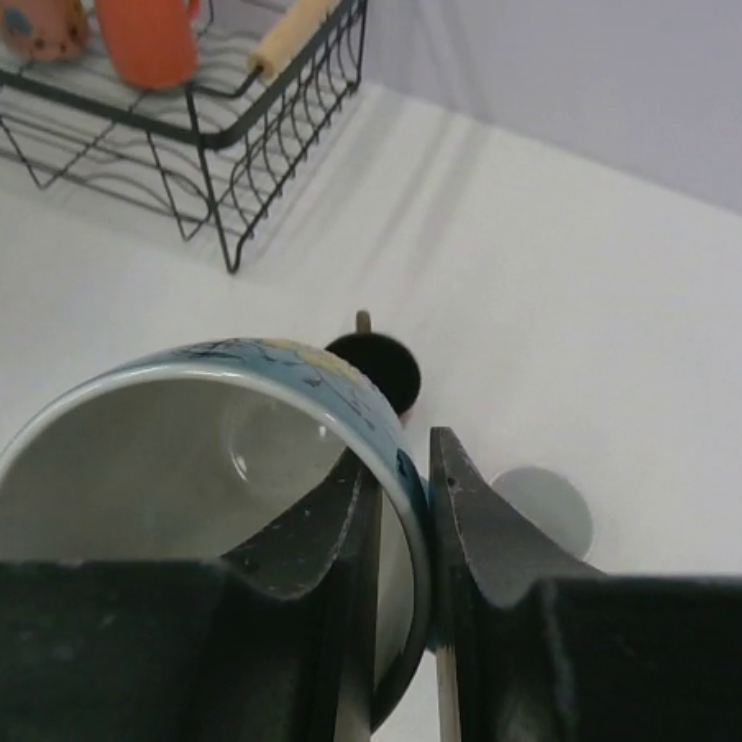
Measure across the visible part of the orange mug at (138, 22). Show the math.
Real size ≈ 7.9 cm
Opposite edges: (99, 22), (191, 22)
Size in pixels = 191 − 99 = 92 px
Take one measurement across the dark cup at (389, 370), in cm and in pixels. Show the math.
Real size ≈ 6.0 cm
Opposite edges: (350, 333), (417, 396)
Size in pixels = √((417 − 350)² + (396 − 333)²) = 92 px
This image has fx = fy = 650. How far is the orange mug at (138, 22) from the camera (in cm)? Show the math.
Depth = focal length × real size / size in pixels = 650 × 7.9 / 92 = 55.8 cm
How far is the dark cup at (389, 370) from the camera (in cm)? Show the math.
Depth = focal length × real size / size in pixels = 650 × 6.0 / 92 = 42.4 cm
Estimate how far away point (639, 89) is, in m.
0.587
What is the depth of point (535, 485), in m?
0.380
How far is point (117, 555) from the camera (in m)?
0.147
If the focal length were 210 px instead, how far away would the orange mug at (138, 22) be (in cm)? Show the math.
Depth = focal length × real size / size in pixels = 210 × 7.9 / 92 = 18.0 cm
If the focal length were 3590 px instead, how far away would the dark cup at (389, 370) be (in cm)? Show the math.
Depth = focal length × real size / size in pixels = 3590 × 6.0 / 92 = 234.1 cm
